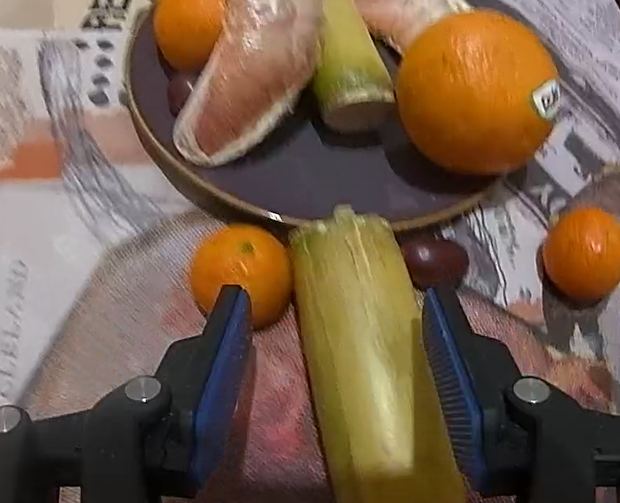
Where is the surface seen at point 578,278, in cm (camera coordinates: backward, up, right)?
(-16.5, -1.3, 10.1)

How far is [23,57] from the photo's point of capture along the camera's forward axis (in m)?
0.197

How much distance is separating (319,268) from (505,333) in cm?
7.8

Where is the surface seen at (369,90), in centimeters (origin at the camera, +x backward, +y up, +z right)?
(-18.3, 6.4, 2.4)

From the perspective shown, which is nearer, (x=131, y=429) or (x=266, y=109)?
(x=131, y=429)

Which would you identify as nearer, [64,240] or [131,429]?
[131,429]

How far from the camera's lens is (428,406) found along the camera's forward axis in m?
0.124

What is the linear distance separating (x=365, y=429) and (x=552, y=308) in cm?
10.0

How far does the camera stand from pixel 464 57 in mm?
154

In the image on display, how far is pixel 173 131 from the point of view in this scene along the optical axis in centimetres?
18.5

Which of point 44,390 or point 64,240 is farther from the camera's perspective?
point 64,240

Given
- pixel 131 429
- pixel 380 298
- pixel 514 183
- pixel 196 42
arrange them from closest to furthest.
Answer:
pixel 131 429
pixel 380 298
pixel 196 42
pixel 514 183

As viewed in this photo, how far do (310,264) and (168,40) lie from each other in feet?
0.391

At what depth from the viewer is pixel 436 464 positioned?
0.384 ft

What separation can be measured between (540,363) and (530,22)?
23.6cm

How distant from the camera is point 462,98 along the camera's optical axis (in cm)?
15.5

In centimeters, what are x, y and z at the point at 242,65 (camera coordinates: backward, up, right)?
(-16.9, 6.8, -2.6)

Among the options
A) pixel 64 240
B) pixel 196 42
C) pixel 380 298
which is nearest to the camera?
pixel 380 298

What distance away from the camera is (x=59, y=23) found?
0.214m

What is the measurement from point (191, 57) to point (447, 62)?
10.5cm

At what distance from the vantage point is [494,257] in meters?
0.183

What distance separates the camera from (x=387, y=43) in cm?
23.7

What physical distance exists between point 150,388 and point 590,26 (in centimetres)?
39.1
